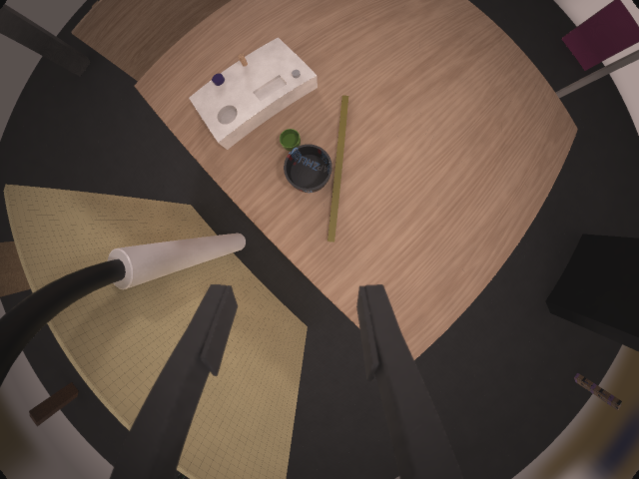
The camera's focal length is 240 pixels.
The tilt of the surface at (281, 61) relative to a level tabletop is 0°.
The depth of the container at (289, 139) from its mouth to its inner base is 19 millimeters.
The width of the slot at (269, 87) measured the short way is 26 millimeters.
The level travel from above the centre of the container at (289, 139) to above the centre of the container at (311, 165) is 64 millimeters.
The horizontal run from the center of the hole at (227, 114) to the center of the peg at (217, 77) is 78 millimeters.
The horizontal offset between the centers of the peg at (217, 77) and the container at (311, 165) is 237 millimeters.
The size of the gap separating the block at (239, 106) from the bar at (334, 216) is 49 millimeters.
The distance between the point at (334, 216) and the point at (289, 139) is 154 millimeters.
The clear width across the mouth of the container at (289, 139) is 31 millimeters.
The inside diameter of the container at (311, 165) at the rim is 66 millimeters.
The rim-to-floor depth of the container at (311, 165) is 39 millimeters.
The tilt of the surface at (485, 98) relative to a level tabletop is 0°.
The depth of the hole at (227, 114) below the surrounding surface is 17 millimeters.
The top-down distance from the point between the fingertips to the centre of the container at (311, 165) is 121 millimeters.
